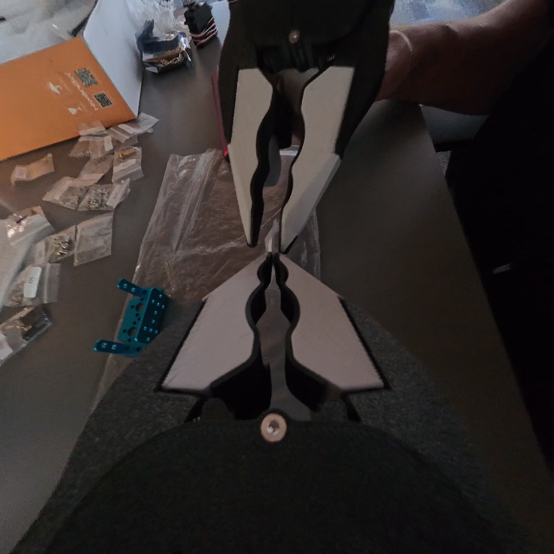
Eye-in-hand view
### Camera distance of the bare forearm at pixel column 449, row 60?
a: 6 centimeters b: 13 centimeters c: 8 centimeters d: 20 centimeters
d

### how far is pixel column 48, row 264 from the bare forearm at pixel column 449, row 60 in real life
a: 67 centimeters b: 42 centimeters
b

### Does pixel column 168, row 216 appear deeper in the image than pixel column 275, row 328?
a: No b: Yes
b

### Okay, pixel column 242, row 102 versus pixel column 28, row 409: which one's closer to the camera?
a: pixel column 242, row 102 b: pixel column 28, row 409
a

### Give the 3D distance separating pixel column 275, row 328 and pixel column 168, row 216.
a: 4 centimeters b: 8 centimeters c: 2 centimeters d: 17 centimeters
d

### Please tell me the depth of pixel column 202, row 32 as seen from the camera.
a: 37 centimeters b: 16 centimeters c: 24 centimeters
a

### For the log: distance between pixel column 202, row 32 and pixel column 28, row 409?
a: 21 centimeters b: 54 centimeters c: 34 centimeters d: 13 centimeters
b

